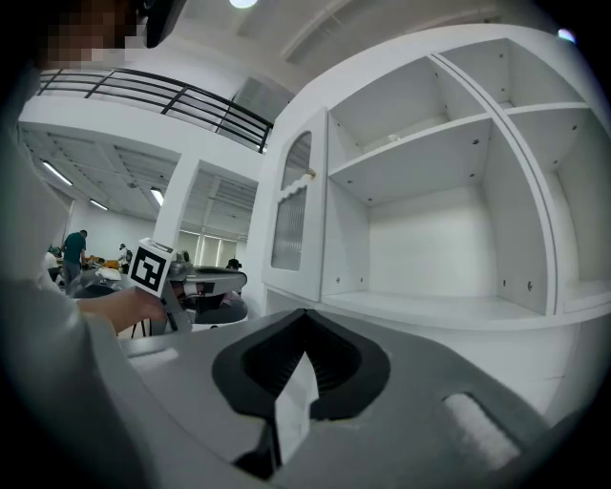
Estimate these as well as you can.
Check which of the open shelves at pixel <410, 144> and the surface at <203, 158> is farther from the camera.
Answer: the surface at <203, 158>
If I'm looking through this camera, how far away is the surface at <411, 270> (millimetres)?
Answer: about 364 millimetres
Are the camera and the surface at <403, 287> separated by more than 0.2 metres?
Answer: yep
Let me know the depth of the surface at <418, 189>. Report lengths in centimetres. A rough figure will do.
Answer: about 35 centimetres
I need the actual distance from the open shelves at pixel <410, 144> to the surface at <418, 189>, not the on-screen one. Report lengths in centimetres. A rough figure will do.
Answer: about 18 centimetres
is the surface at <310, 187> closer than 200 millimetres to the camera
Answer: nope
